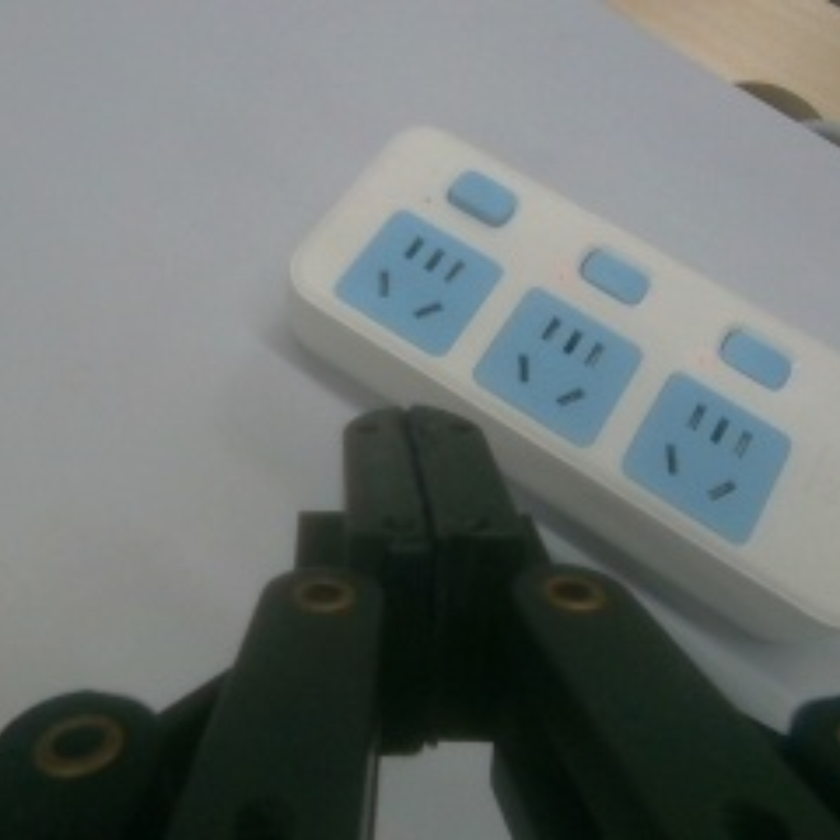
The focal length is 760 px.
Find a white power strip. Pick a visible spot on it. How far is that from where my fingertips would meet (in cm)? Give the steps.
Where the fingertips would meet: at (398, 464), depth ≈ 11.2 cm
White power strip: at (677, 418), depth ≈ 19.0 cm
Ahead = object depth - fingertip depth = 19.0 - 11.2 = 7.8 cm
Right of the fingertips ≈ 7.6 cm
Down from the fingertips ≈ -0.7 cm
Straight-line distance = sqrt(ahead^2 + right^2 + down^2) = sqrt(7.8^2 + 7.6^2 + (-0.7)^2) = 10.9 cm
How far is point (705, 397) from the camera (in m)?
0.193
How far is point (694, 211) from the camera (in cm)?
25.4
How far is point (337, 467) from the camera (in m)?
0.212
